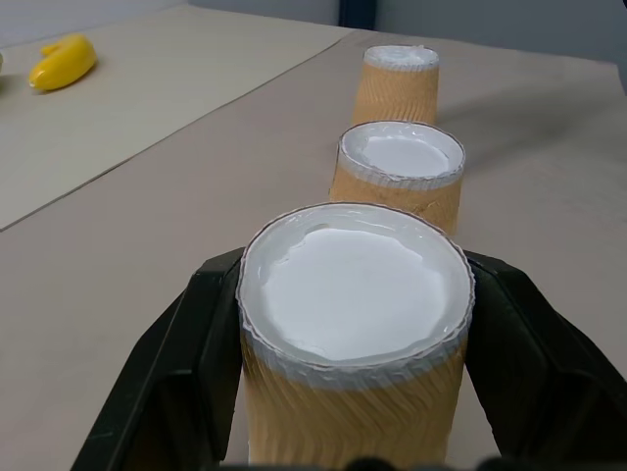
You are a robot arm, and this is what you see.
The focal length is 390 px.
Query: Depth estimate for the spot at pixel x=364, y=204, please. Roughly is fine.
Result: 10 centimetres
Query: Between the spot at pixel x=268, y=239 and the spot at pixel x=212, y=211, which is further from where the shot was taken?
Result: The spot at pixel x=212, y=211
Query: Please tell me the depth of the spot at pixel x=313, y=309 as seen from the camera. Roughly is fine.
Result: 8 centimetres
Query: In the actual world, the spot at pixel x=212, y=211 is how far from the spot at pixel x=203, y=277? Roughly is fine.
Result: 19 centimetres
Query: What depth would a depth sensor at the camera report for the spot at pixel x=461, y=158? Roughly is fine.
Result: 16 centimetres
Query: how about the spot at pixel x=203, y=277, is it farther than 20 centimetres from the camera
Result: No
Query: The spot at pixel x=68, y=172 is how far from the camera? Roughly is fine.
Result: 30 centimetres
Query: What is the true 3D distance from the spot at pixel x=364, y=204 to the spot at pixel x=68, y=172? Roughly is fine.
Result: 29 centimetres
